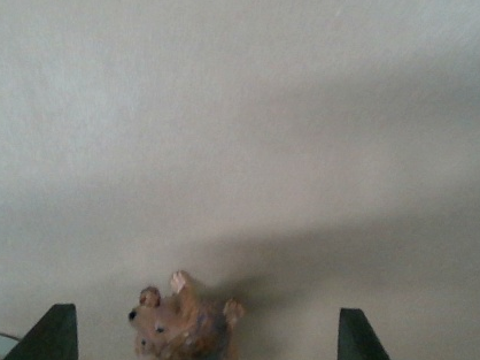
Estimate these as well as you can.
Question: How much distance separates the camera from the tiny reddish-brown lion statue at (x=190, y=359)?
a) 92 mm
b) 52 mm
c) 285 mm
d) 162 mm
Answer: d) 162 mm

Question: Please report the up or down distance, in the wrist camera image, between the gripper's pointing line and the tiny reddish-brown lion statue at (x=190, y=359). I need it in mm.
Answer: 8 mm down

